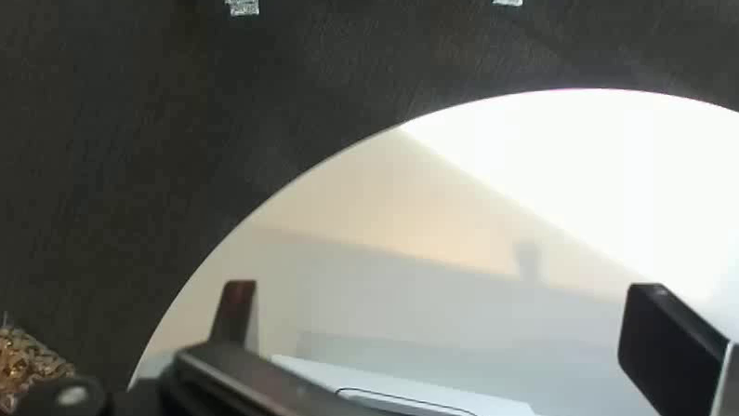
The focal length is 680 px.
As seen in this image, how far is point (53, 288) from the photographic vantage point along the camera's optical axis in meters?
1.42

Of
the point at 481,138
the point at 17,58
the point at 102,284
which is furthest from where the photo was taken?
the point at 102,284

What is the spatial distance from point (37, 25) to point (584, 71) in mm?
1116

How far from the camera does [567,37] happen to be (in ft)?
4.71

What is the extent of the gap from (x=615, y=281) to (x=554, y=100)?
20.0cm

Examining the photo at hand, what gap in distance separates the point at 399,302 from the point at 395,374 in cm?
8.0

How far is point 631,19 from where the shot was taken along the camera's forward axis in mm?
1444

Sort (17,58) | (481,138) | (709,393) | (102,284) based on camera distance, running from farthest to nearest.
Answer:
(102,284) → (17,58) → (481,138) → (709,393)

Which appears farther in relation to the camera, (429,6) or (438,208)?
(429,6)

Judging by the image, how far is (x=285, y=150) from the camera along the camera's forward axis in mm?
1414

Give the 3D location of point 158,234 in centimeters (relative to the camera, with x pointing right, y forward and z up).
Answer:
(-45.0, 142.1, -5.5)

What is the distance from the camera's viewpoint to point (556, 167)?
69.4 cm

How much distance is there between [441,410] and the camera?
2.020 feet

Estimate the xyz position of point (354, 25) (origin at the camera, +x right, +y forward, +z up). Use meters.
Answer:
(-0.032, 1.383, 0.369)

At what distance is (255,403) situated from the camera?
95 millimetres

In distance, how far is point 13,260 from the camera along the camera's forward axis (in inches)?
55.19

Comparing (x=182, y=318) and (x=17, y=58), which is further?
(x=17, y=58)

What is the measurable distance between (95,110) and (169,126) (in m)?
0.15

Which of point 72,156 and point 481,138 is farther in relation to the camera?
point 72,156

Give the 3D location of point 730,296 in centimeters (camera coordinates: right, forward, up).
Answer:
(37.1, 73.8, -9.2)

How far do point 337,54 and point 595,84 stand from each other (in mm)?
539

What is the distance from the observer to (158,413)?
0.10 meters

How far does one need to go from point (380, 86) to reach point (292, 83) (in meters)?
0.18
